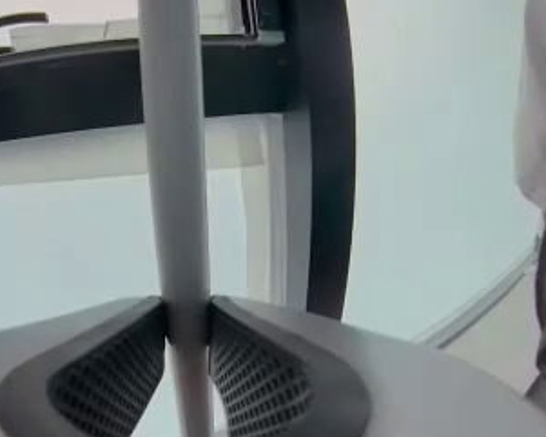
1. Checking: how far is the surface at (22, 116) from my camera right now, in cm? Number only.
20.9
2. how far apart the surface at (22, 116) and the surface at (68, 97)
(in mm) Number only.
61
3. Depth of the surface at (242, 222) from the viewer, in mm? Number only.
439
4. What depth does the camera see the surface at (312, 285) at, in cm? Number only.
40.0
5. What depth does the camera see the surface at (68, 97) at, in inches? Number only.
8.9
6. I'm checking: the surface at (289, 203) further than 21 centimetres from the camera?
Yes
